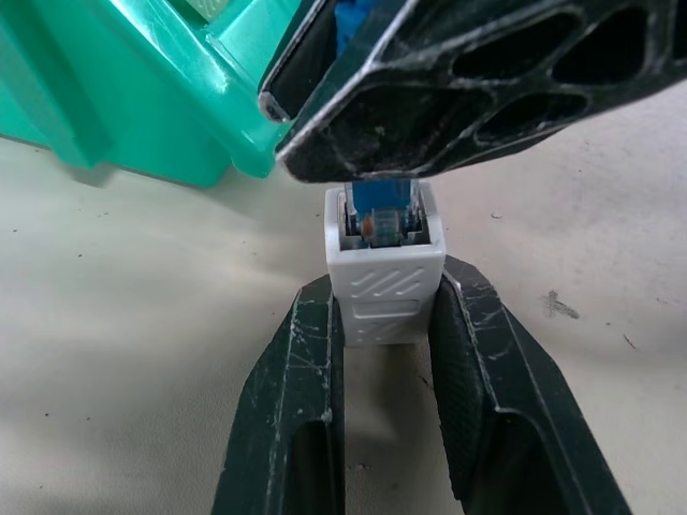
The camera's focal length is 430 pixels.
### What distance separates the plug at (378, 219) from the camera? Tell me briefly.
Approximately 3.0 in.

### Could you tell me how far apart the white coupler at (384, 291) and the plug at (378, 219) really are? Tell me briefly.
Roughly 0.6 in.

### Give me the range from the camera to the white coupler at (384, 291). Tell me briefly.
3.2 in.

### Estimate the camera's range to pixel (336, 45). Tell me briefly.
Maybe 2.5 in.

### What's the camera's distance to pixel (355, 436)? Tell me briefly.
Around 3.3 in.

